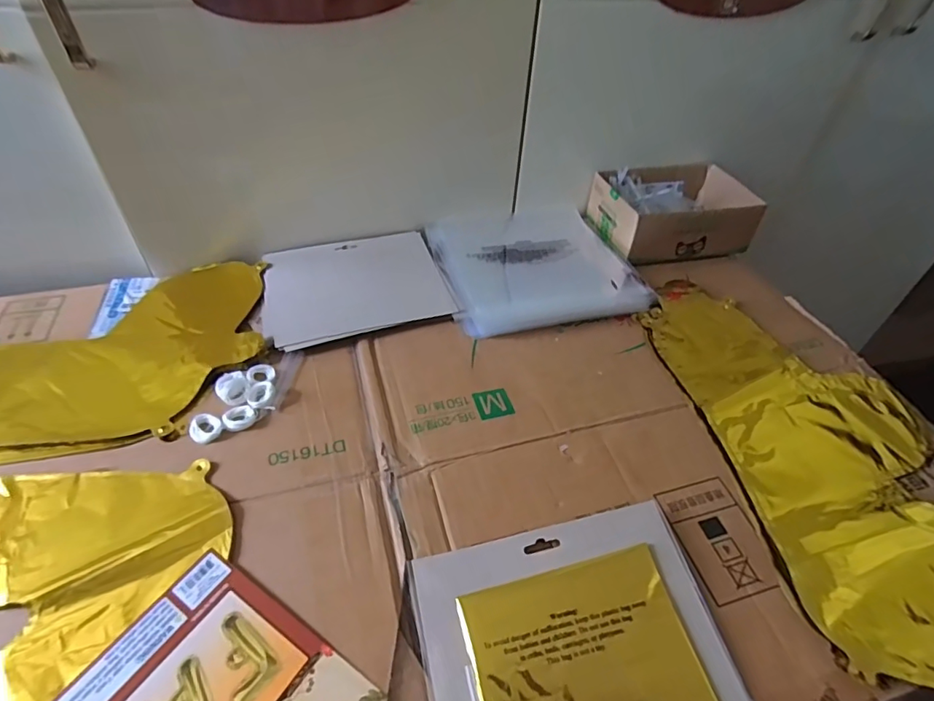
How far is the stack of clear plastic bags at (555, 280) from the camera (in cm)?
63.1
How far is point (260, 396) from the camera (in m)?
0.460
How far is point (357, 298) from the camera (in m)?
0.586
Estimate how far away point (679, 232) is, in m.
0.653
